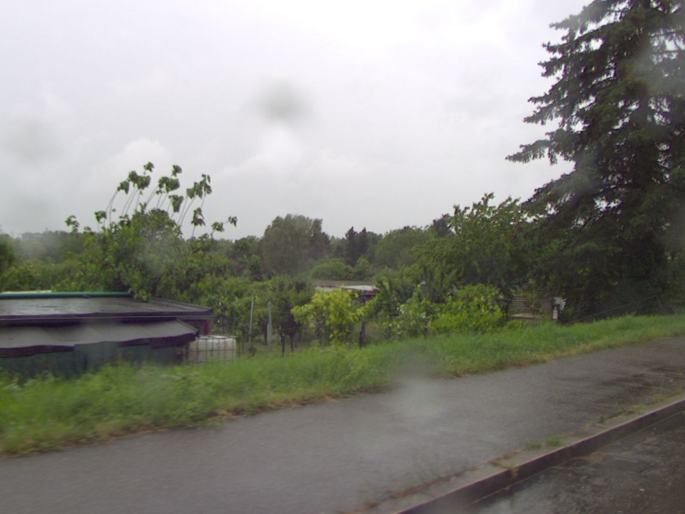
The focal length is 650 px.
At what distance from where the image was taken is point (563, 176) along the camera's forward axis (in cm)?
2517

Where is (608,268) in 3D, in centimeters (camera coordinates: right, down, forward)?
(948, 42, 2511)

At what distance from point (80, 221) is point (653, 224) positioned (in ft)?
60.5

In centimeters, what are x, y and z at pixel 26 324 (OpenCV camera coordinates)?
(-581, 119, 1125)

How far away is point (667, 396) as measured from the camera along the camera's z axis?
8266mm

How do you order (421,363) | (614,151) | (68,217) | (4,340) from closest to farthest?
(421,363) → (4,340) → (68,217) → (614,151)

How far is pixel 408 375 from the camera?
27.0 ft

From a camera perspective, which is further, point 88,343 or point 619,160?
point 619,160

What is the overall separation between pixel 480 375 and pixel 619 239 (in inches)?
573

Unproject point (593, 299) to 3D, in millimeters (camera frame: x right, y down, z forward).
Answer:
(8225, 1401, 23076)

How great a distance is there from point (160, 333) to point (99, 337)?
1.24 metres

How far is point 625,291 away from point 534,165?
5.29m

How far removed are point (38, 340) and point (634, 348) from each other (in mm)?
10956

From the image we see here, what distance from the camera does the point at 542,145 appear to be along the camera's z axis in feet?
78.2

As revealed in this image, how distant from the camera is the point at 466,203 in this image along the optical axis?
37.3m

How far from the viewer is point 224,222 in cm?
1977

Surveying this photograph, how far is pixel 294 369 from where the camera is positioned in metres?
7.44

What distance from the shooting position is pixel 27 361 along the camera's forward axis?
404 inches

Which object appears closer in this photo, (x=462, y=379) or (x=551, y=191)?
(x=462, y=379)

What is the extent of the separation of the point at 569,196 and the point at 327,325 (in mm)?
10254

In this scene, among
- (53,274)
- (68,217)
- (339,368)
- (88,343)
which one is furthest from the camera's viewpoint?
(53,274)

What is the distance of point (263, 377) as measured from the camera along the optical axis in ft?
23.5

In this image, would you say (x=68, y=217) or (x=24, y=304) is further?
(x=68, y=217)
